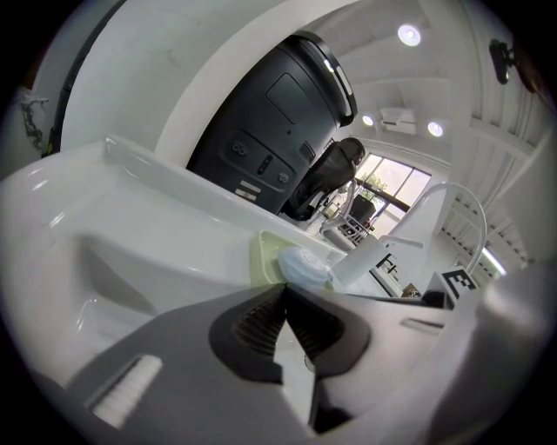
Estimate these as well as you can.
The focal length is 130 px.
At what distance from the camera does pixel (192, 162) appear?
The camera is 36.6 cm from pixel (192, 162).
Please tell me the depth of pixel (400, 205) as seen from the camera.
It's 384.7 cm away.
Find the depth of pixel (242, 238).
The camera is 15.2 cm from pixel (242, 238).
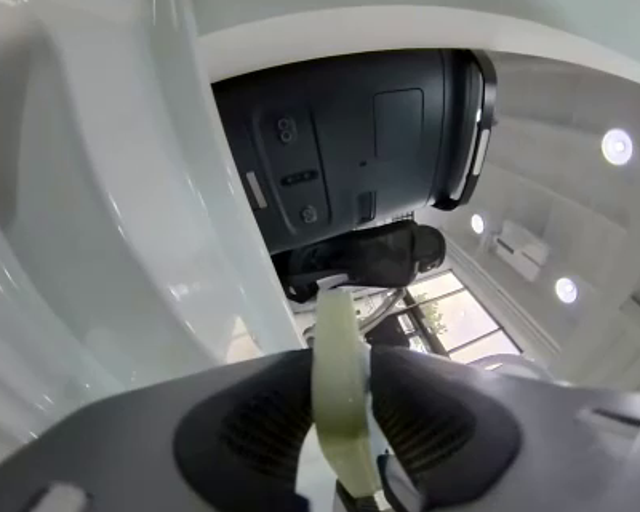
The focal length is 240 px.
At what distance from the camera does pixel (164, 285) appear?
The camera is 11.7 cm from pixel (164, 285).
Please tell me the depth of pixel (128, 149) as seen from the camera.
It's 9.7 cm away.
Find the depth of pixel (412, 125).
The camera is 48.3 cm from pixel (412, 125).
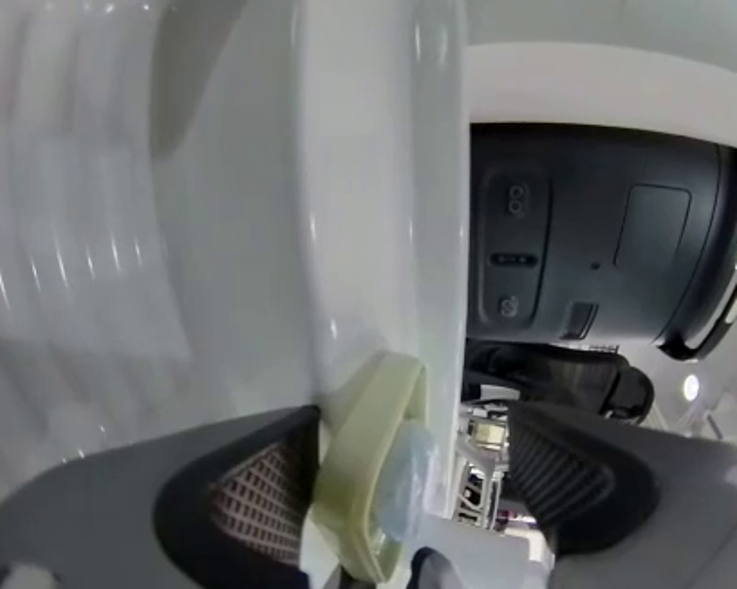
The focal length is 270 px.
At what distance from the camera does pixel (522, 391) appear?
The camera is 94.1 cm from pixel (522, 391).
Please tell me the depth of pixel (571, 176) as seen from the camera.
It's 33.8 cm away.
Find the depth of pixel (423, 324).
The camera is 16.7 cm from pixel (423, 324).
